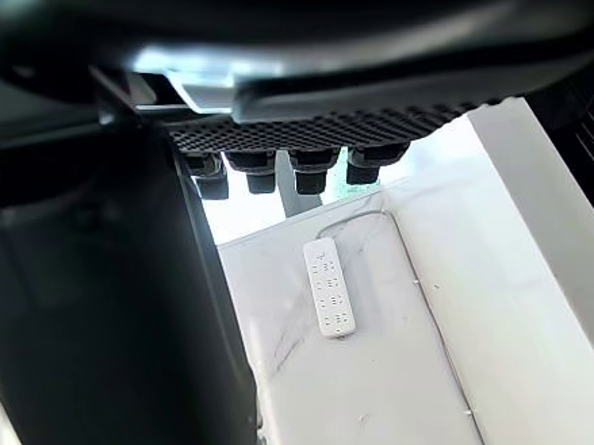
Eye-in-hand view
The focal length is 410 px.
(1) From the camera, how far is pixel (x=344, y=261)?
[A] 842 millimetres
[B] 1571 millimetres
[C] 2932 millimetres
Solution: [A]
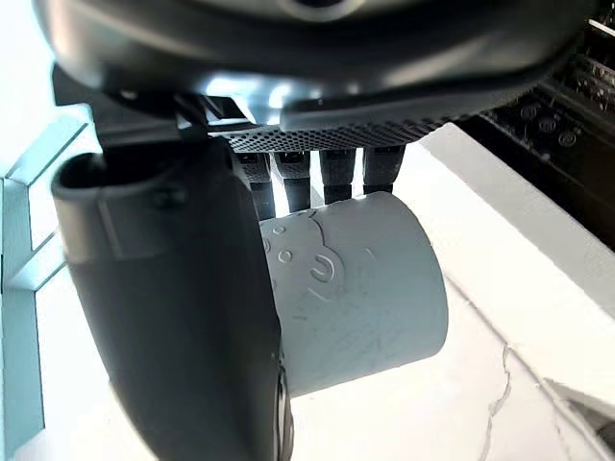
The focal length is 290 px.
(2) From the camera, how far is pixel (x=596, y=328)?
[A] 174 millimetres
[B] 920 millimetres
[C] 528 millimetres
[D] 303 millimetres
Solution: [D]
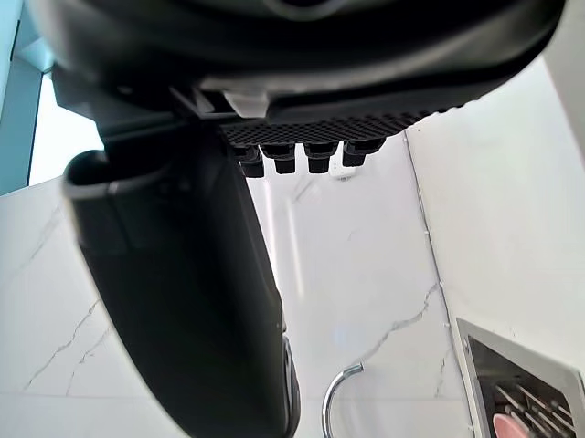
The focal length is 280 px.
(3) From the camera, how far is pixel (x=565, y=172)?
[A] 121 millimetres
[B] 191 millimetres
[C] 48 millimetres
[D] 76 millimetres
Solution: [B]
